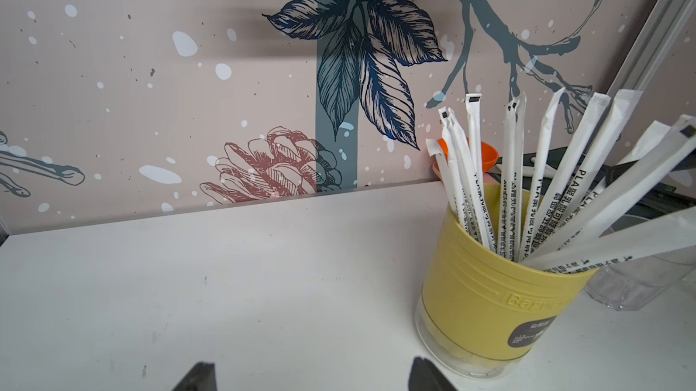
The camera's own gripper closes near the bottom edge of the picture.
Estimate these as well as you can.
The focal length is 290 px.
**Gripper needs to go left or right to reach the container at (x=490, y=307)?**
right

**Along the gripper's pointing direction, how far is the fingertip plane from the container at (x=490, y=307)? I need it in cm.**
11.5 centimeters

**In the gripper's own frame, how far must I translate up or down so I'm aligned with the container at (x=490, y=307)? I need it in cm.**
8.9 centimeters down

